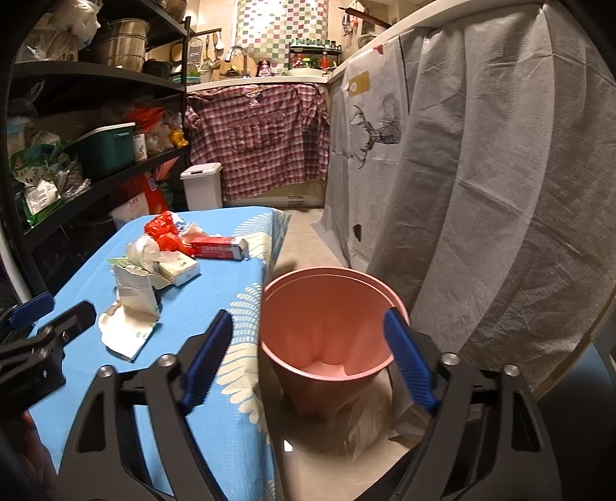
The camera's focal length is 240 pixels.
Comparing the point at <278, 178> and the point at <240, 450>, the smaller distance from the camera belongs to the point at <240, 450>.
In this image, the depth of the pink bin at pixel <331, 339> is roughly 52.2 cm.
In camera coordinates, the point at <298, 128> has a depth of 118.0 cm.
